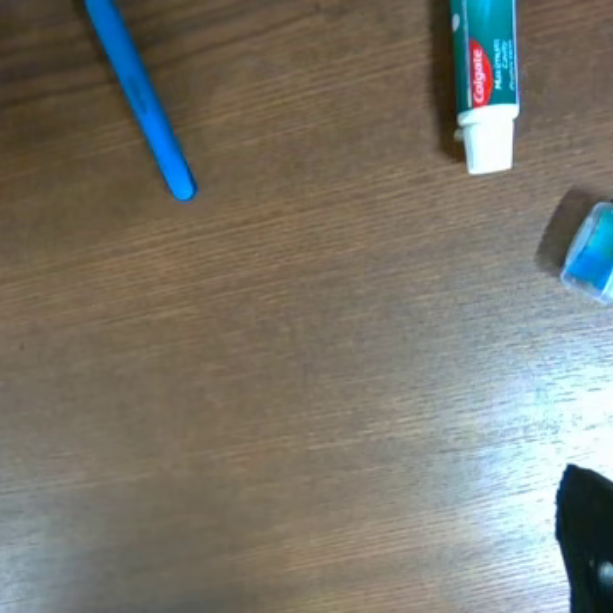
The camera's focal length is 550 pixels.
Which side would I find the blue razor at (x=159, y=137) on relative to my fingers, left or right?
left

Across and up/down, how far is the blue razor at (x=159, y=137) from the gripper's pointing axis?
1.5 in left / 1.6 in up

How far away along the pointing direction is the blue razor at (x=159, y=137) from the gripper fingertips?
6.5 in

